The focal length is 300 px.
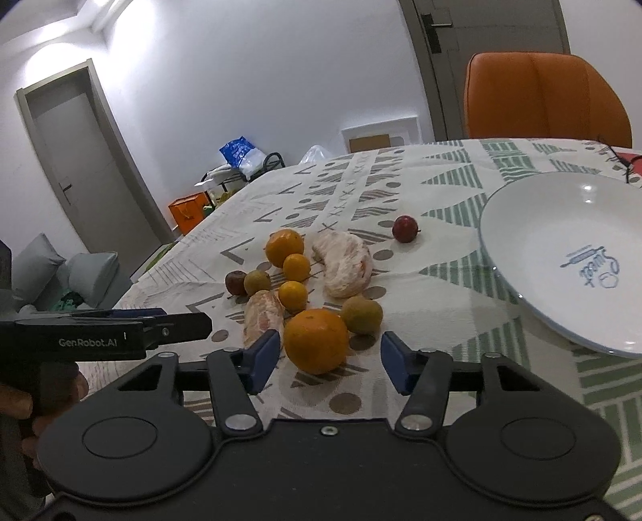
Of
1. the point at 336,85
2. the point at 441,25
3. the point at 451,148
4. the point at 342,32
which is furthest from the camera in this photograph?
the point at 336,85

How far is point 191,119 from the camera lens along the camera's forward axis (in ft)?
6.417

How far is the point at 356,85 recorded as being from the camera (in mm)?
1495

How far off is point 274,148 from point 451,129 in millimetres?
1161

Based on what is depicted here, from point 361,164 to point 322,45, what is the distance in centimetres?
141.9

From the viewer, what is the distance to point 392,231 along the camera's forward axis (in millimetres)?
291

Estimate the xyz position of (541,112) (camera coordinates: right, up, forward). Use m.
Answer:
(0.530, 0.380, 0.537)

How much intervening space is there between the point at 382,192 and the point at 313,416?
0.909 feet

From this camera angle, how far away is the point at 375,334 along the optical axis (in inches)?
7.86

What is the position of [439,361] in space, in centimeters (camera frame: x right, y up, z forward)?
(3.4, -3.0, 8.6)

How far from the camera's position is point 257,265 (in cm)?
32.4

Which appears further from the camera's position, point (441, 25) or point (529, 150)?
point (441, 25)

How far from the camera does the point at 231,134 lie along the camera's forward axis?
77.11 inches

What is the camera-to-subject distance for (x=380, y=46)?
1298 millimetres

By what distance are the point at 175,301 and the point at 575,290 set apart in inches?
15.27

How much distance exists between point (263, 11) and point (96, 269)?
69.46 inches

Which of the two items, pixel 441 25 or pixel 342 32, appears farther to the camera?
pixel 342 32

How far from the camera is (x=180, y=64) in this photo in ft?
5.433

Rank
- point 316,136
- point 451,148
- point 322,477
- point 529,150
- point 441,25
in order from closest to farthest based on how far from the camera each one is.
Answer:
point 322,477
point 529,150
point 451,148
point 441,25
point 316,136

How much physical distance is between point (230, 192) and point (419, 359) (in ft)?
7.340

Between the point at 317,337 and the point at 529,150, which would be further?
the point at 529,150

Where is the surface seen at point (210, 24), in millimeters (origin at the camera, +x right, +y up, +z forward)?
(-801, 1620, 1407)

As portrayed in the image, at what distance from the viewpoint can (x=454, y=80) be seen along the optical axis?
1285mm
